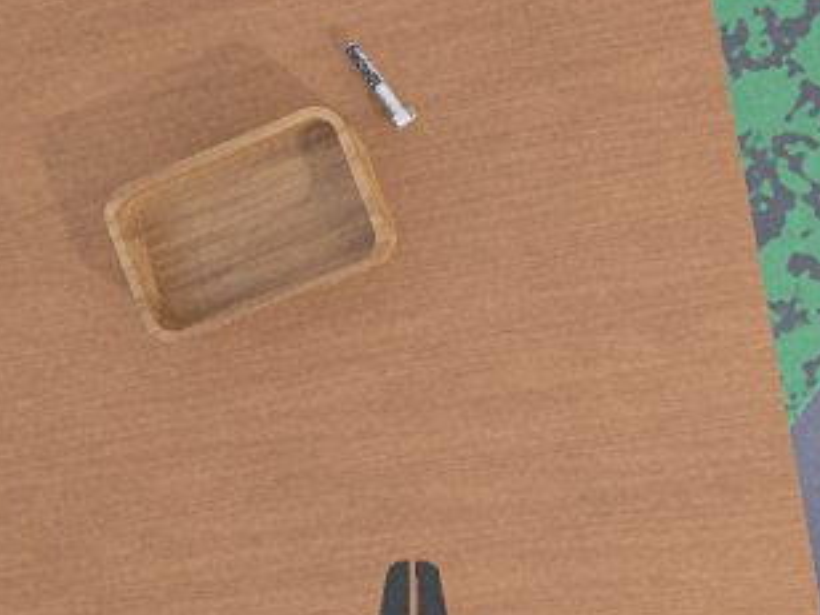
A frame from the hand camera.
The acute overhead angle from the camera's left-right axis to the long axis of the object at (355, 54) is 54°.
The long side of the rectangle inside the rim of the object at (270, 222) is 3 inches.
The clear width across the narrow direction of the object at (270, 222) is 2 inches.
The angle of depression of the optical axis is 80°.
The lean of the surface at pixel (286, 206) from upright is 90°.
